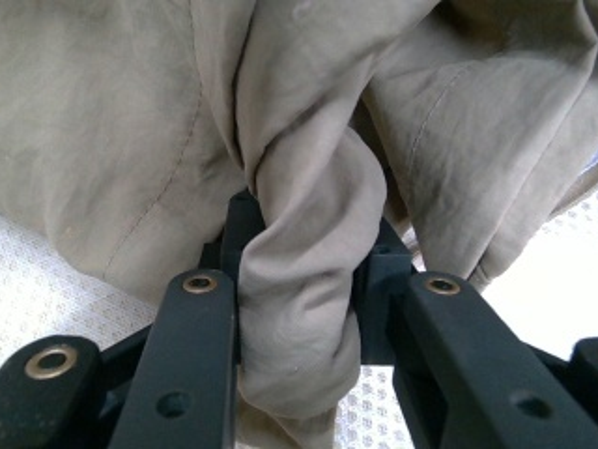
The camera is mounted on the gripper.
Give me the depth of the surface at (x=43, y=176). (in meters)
Around 0.093 meters.
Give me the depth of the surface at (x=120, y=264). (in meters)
Around 0.092 meters.
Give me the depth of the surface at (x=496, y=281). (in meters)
Around 0.126 meters.
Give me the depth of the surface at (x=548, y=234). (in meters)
Around 0.135 meters.
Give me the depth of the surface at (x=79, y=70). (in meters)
Around 0.096 meters.
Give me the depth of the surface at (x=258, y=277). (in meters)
Around 0.069 meters.
